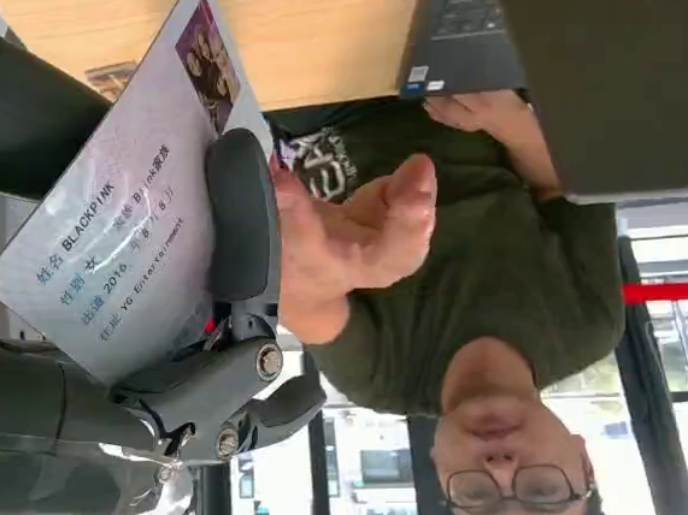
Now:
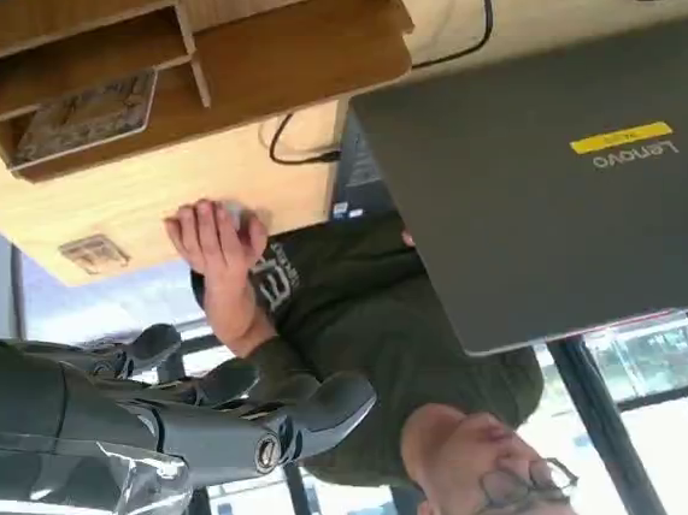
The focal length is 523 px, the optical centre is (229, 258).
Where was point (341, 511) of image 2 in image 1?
[354, 447]
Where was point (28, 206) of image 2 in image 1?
[48, 7]
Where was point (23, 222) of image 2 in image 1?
[41, 28]
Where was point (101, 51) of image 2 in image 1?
out of view
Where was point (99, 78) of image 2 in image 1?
out of view
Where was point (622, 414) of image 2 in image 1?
[674, 406]
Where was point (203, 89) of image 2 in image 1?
out of view
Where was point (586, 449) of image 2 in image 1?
[624, 434]
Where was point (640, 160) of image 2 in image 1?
out of view
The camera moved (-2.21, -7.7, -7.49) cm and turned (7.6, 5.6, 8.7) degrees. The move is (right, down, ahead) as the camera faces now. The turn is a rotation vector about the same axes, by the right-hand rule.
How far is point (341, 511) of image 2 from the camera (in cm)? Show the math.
Match in image 1: (354, 447)
Lens distortion: small
Corrected for the turn = (354, 447) rotated by (-7.6, -5.6, -8.7) degrees = (340, 506)
Disparity in y = 506 - 511 = -5 px, too small to triangulate
Depth: about 303.3 cm
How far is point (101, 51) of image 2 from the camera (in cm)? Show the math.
Match in image 1: out of view, so can't triangulate
Depth: about 23.6 cm
